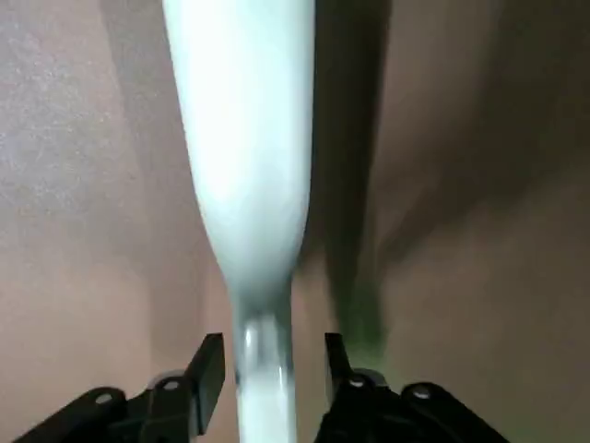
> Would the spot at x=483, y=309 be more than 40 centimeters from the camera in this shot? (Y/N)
N
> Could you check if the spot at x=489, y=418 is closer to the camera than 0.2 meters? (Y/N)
N
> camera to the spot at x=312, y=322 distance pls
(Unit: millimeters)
~220 millimeters
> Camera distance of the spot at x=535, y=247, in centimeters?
~20.4 centimeters
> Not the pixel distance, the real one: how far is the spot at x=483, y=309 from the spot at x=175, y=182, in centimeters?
~19.9 centimeters
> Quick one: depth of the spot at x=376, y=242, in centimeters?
~19.4 centimeters
